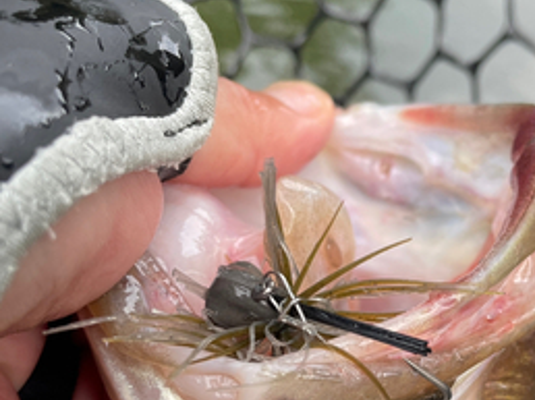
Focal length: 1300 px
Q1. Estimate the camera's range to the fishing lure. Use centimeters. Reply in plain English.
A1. I'd say 20.8cm.

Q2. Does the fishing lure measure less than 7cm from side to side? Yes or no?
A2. Yes.

